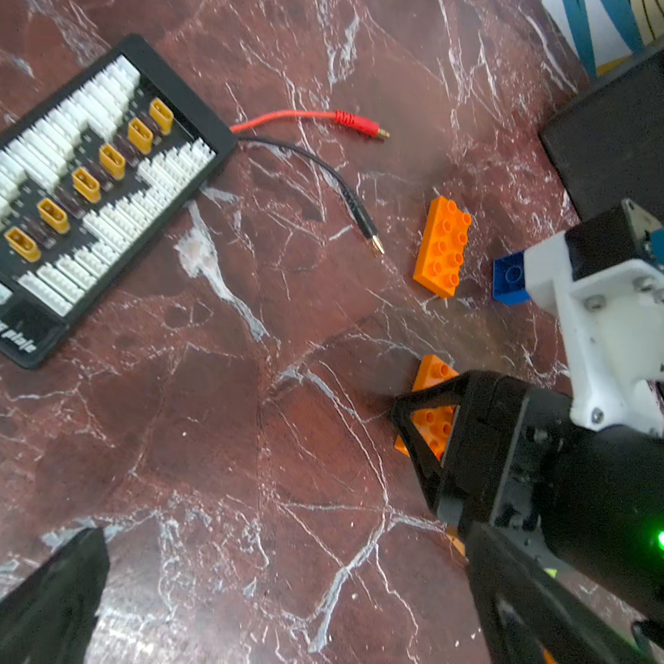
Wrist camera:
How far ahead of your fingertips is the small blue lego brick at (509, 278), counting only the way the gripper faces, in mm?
215 mm in the pointing direction.
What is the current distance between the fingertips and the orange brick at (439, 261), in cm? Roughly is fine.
About 22 cm from the orange brick at (439, 261).
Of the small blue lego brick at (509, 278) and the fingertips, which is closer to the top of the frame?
The small blue lego brick at (509, 278) is nearer the top of the frame than the fingertips.
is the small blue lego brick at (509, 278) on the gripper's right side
yes
